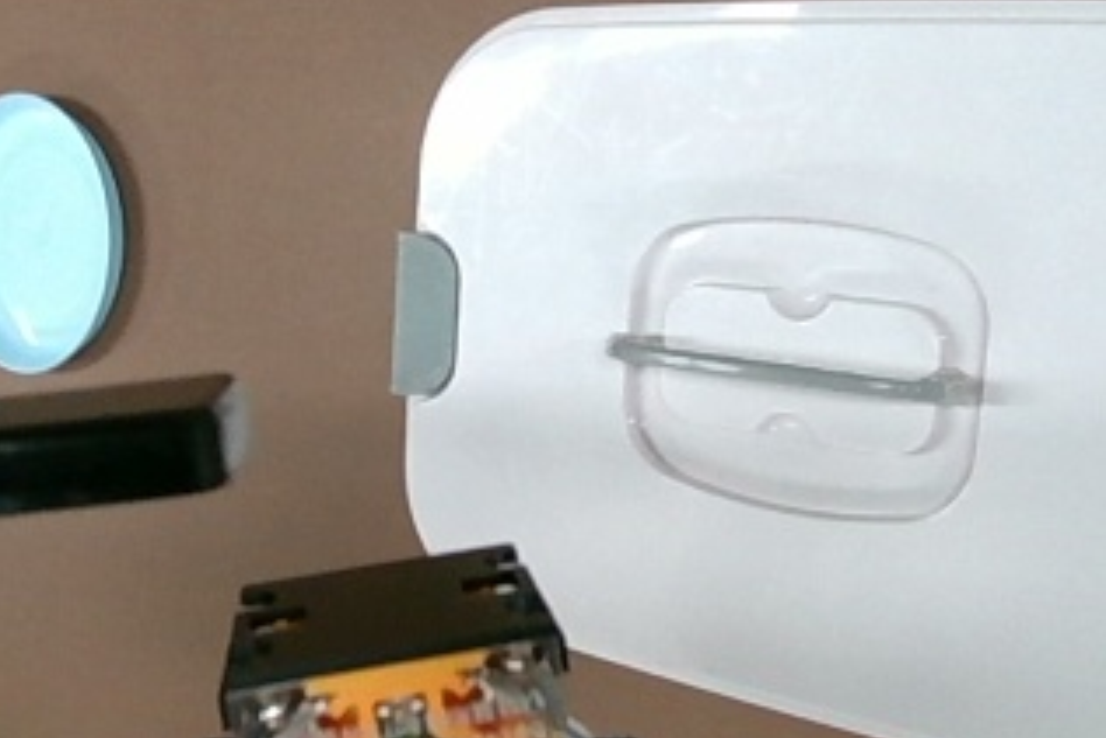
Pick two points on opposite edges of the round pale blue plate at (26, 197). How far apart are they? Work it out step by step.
Actual size ≈ 18.5 cm
Opposite edges: (31, 96), (31, 372)
Size in the image = 372 - 96 = 276 px
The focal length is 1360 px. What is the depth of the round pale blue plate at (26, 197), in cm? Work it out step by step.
Distance = focal length · actual size / size in the image = 1360 · 18.5 / 276 = 91.2 cm
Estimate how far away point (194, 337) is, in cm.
84.4
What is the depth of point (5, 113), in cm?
90.2
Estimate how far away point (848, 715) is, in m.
0.461
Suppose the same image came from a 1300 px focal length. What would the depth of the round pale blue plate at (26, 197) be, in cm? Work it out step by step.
Distance = focal length · actual size / size in the image = 1300 · 18.5 / 276 = 87.1 cm
